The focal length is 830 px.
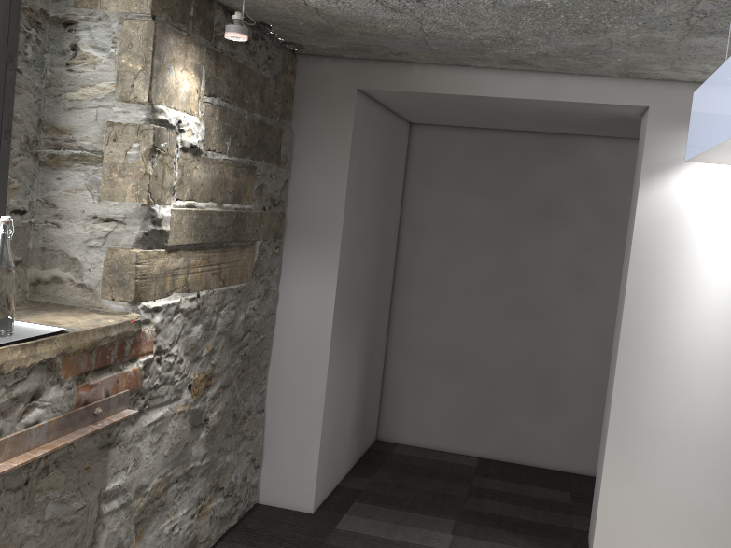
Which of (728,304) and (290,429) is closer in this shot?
(728,304)

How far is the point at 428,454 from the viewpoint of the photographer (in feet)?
16.7

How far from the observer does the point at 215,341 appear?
3255mm

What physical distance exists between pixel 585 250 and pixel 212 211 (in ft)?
8.68

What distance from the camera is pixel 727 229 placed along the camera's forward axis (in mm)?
3456

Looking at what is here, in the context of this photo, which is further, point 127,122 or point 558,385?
point 558,385

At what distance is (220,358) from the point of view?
130 inches

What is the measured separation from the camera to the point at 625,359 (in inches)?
141

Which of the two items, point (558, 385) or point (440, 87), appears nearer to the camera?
point (440, 87)

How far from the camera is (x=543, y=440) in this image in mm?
5043

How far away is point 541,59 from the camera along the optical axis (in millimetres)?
3323

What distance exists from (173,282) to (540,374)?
9.29ft

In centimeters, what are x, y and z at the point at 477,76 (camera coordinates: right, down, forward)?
(50, -88, 366)

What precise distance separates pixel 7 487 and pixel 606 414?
2640 millimetres

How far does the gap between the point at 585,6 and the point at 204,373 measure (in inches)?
74.7

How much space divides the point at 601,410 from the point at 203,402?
2694mm

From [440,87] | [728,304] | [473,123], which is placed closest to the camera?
[728,304]

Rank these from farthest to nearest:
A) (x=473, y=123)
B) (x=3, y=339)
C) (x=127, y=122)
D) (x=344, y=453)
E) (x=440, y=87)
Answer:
(x=473, y=123), (x=344, y=453), (x=440, y=87), (x=127, y=122), (x=3, y=339)

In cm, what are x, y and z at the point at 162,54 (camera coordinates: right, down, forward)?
(-63, -68, 258)

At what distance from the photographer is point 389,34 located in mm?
3158

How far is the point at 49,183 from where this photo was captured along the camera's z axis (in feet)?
8.67

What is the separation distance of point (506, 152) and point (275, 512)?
2.49 meters

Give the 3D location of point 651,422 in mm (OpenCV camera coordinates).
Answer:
(1241, 644, 3579)
